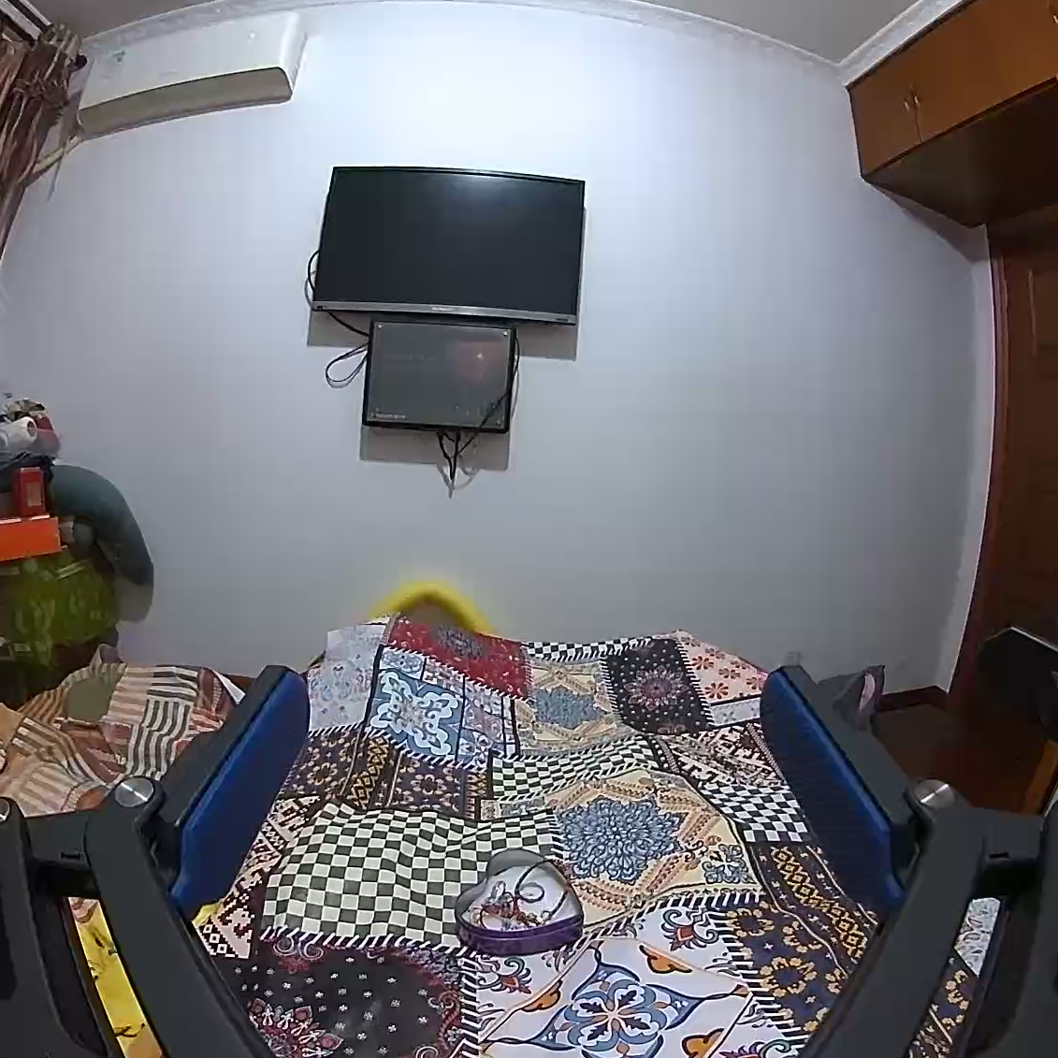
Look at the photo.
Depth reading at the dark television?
Approximately 4.7 ft.
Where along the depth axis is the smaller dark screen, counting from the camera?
Approximately 4.8 ft.
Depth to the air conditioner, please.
Approximately 3.8 ft.
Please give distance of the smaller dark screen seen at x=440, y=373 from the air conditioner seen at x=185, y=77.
Approximately 4.4 ft.
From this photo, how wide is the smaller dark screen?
Approximately 1.3 ft.
